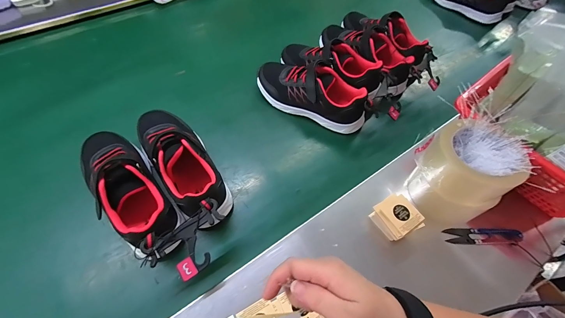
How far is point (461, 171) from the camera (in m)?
0.336
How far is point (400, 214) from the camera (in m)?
0.364
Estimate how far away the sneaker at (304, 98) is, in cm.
51.8
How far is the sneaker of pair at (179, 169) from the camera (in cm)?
42.3
